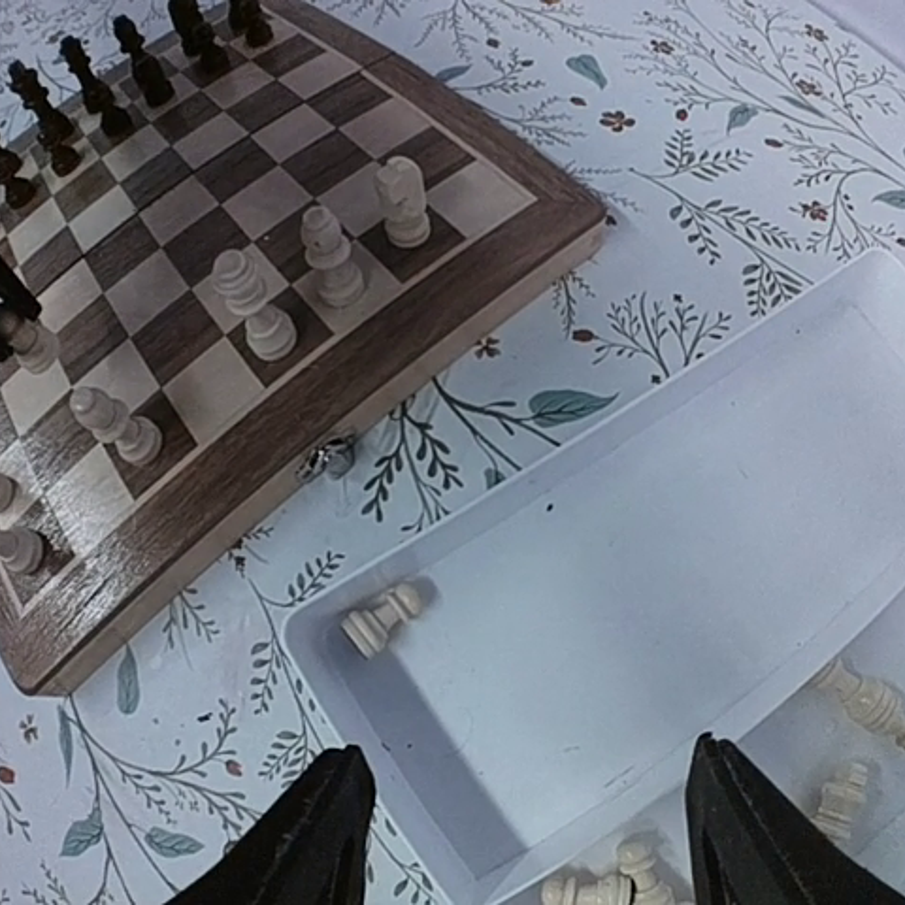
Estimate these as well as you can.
(1) The white tray at pixel (x=647, y=589): left or right of the hand?
Solution: right
(2) Quick check: fingertips to the floral cloth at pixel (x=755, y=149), along the approach axis, how far? Give it in inches.
Solution: 10.4
(3) Is the board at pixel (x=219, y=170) left or right of the robot hand?
Solution: left
(4) Along the line the hand is pointing, how far ahead of the fingertips does the white tray at pixel (x=647, y=589) lie? Give it in inches.
Solution: 4.3
(5) pointing at the floral cloth: required horizontal and vertical move
Give it in inches. Count right and up as positive.
Solution: [4.8, 4.0]
(6) What is the up/down distance the TCP must travel in the tool frame to align with the board? Give it in inches. Positive means up.
Solution: 3.7
(7) How far forward along the tool axis does the board sit relative to the gripper's fingertips? Give it in inches.
Solution: 8.3
